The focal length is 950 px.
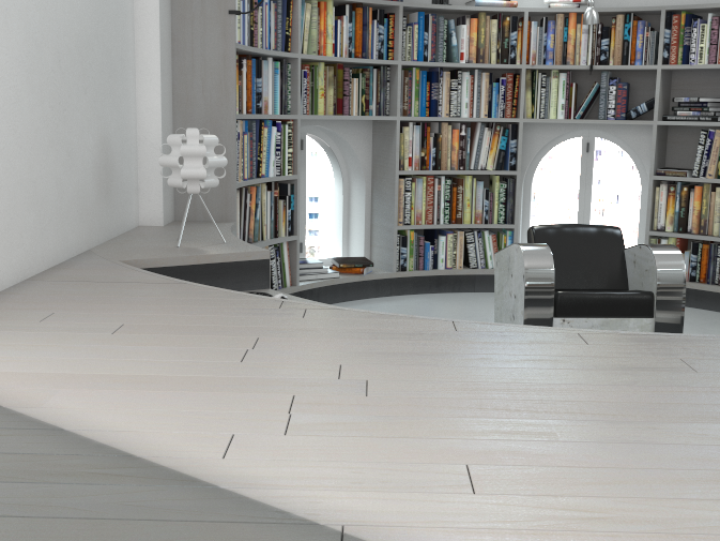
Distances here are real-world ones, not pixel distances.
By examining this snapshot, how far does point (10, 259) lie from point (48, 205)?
0.43 metres

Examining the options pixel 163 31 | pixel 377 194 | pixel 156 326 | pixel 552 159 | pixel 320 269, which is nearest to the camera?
pixel 156 326

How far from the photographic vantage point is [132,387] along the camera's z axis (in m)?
2.08

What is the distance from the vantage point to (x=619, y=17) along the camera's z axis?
21.9 feet

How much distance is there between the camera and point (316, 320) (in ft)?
9.15

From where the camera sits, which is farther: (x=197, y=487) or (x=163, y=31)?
(x=163, y=31)

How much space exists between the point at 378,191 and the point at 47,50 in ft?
11.9

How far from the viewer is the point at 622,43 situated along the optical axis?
264 inches

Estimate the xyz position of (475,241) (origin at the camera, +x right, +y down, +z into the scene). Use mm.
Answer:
(858, -214, 7054)

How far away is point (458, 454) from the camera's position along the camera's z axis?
171 centimetres

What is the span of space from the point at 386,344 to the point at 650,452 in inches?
36.1

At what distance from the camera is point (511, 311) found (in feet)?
16.2

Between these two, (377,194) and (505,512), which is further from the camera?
(377,194)

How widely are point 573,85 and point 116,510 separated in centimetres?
598

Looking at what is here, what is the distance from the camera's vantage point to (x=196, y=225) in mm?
5061

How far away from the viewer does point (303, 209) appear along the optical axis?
1115cm

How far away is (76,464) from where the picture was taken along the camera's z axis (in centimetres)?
162

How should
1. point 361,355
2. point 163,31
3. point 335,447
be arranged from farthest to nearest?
point 163,31 → point 361,355 → point 335,447

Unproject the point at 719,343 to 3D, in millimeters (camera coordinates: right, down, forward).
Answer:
(985, 200, 2602)

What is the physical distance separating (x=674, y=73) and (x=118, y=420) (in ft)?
19.4

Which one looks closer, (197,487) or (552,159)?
(197,487)

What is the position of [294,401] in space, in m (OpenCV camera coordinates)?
(-0.14, 0.28, 2.01)

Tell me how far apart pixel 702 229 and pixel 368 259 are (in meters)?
2.32
